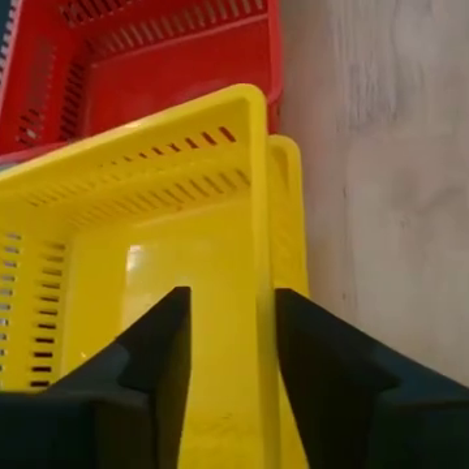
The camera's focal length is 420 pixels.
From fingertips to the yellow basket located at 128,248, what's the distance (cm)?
Roughly 12.1cm
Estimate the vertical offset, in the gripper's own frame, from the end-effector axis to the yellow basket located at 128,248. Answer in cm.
2.4cm down
